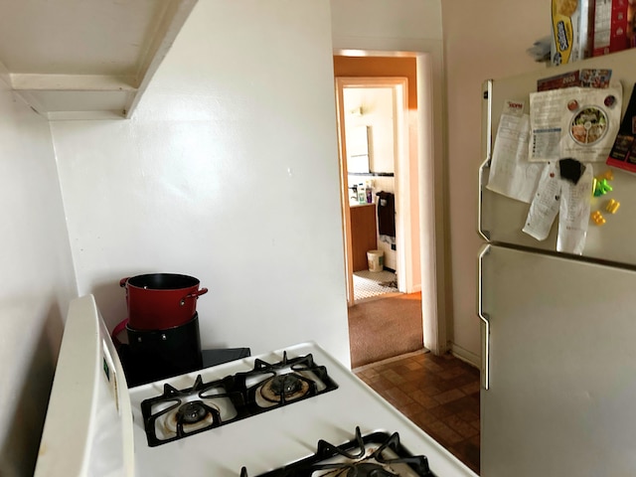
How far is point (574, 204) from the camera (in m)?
1.294
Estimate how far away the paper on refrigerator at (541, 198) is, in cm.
137.0
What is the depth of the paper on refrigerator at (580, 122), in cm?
126.2
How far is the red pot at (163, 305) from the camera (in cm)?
130.1
